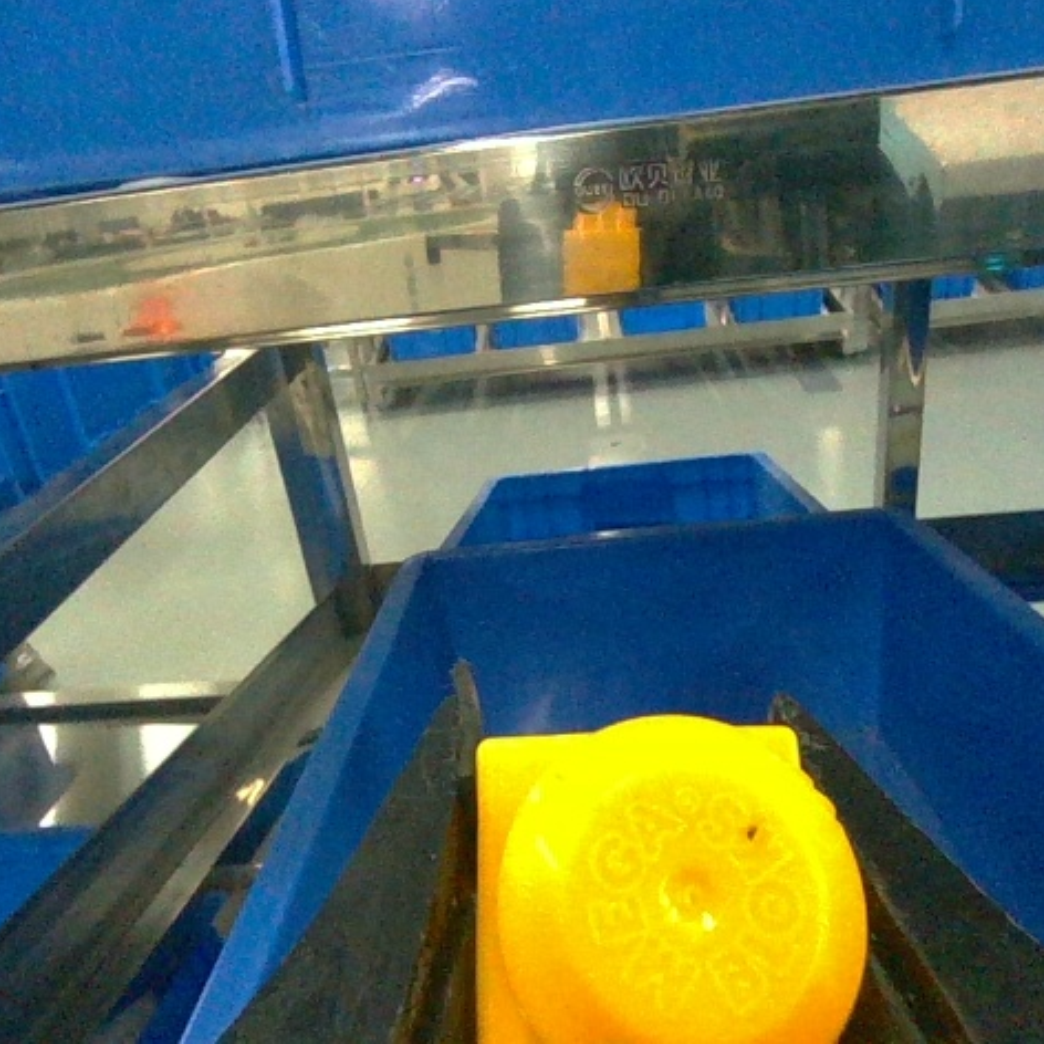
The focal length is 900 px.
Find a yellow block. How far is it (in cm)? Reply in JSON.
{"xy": [673, 894], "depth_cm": 6.4}
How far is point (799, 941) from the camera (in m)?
0.067
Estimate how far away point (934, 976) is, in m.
0.060
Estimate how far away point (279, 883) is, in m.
0.321
